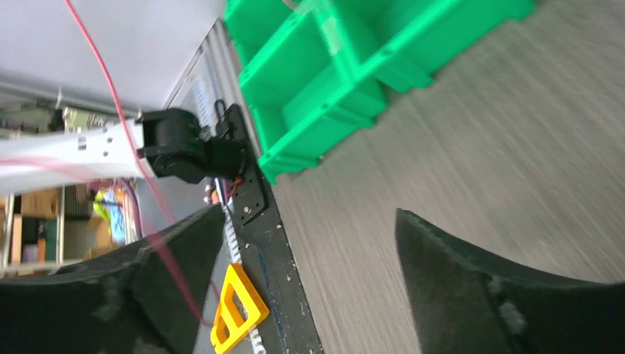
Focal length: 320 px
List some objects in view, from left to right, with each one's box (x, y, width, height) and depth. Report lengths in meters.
yellow plastic bracket: [211, 263, 58, 91]; 0.458 m
green plastic bin: [224, 0, 68, 67]; 0.458 m
green plastic bin: [240, 13, 147, 171]; 0.426 m
green plastic bin: [308, 0, 225, 92]; 0.256 m

